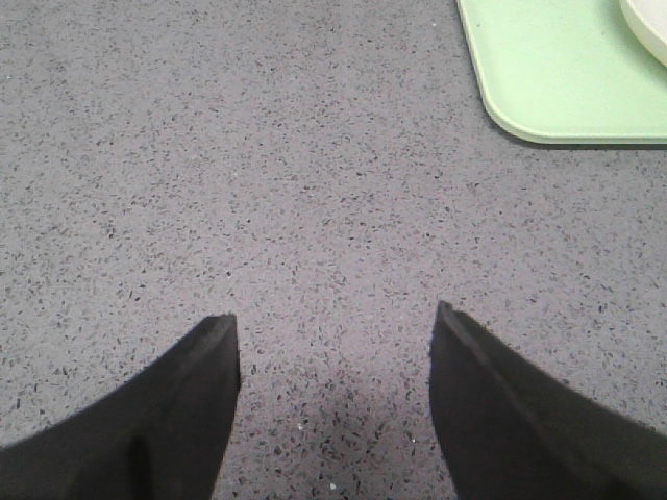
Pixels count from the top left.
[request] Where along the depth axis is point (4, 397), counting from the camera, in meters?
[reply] Point (4, 397) sits about 0.217 meters away.
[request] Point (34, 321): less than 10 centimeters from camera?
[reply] No.
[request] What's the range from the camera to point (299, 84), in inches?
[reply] About 12.9 inches.
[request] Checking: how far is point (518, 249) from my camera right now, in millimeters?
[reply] It's roughly 268 millimeters from the lens.
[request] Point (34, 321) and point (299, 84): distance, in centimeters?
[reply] My estimate is 19.8 centimeters.
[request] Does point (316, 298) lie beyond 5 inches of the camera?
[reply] Yes.
